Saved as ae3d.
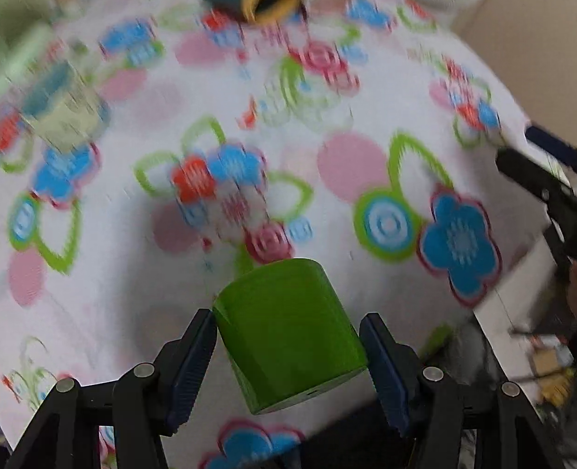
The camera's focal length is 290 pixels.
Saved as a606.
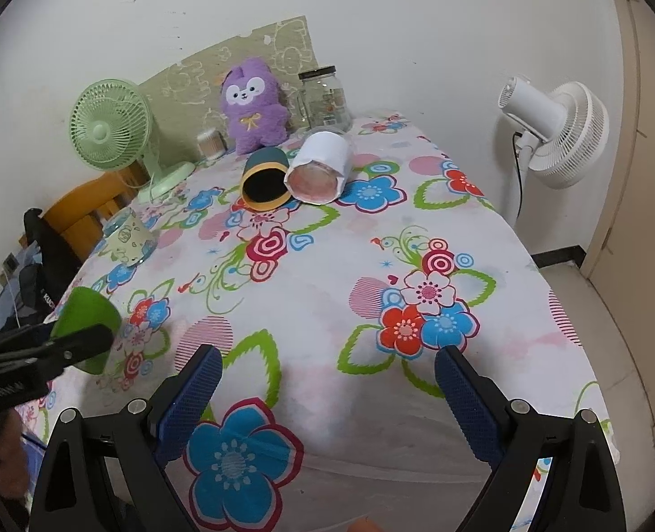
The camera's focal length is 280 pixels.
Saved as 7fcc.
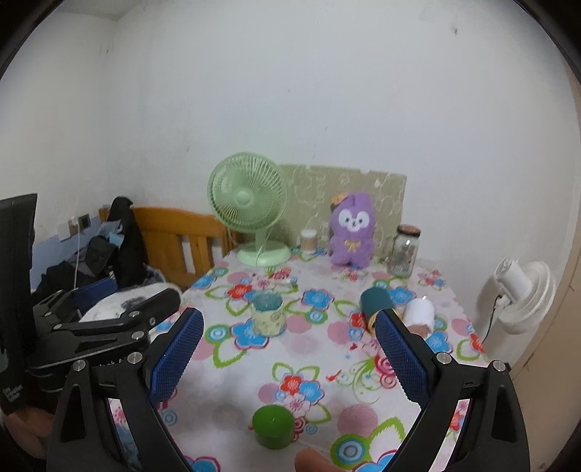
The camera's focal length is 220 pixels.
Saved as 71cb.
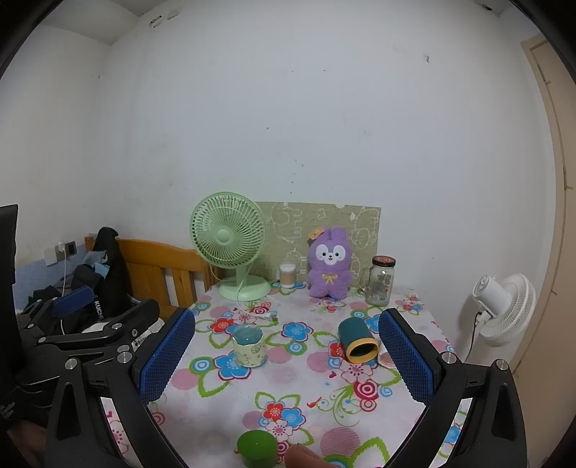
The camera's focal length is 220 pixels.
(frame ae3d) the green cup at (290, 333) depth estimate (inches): 3.6
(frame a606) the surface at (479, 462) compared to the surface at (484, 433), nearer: surface at (484, 433)
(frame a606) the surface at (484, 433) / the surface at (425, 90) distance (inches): 27.6
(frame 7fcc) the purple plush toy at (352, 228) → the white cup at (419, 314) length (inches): 13.1
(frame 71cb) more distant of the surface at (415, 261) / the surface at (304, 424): surface at (415, 261)
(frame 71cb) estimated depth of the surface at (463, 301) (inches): 26.7
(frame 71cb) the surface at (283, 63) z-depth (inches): 23.7
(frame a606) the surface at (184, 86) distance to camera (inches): 20.1
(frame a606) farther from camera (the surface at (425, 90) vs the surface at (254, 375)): surface at (425, 90)
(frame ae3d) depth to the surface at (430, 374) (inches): 2.7
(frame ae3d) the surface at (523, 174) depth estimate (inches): 4.6
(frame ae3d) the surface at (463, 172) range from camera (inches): 8.2
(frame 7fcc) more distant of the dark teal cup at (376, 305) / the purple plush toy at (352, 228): purple plush toy
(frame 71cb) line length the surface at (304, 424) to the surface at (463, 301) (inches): 32.5
